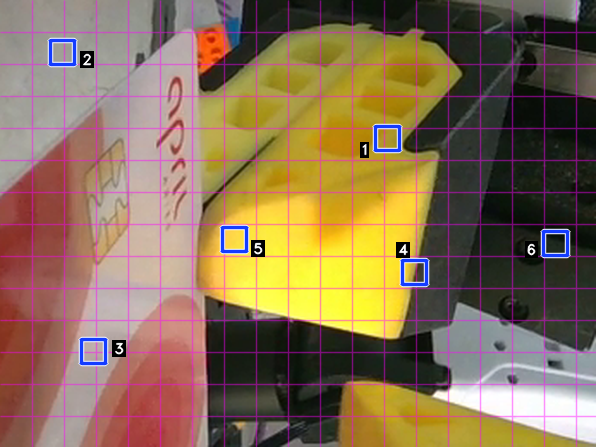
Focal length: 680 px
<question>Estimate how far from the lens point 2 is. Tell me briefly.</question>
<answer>Around 34.2cm.</answer>
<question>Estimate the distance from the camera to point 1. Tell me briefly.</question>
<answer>Depth: 11.1cm.</answer>
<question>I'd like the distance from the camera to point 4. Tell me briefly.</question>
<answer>Close to 11.3cm.</answer>
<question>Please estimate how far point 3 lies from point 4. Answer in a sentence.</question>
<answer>I get 6.1cm.</answer>
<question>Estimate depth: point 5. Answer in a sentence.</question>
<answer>The depth is 10.2cm.</answer>
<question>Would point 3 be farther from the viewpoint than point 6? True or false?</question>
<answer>false</answer>
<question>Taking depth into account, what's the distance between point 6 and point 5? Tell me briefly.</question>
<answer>Somewhere around 8.3cm.</answer>
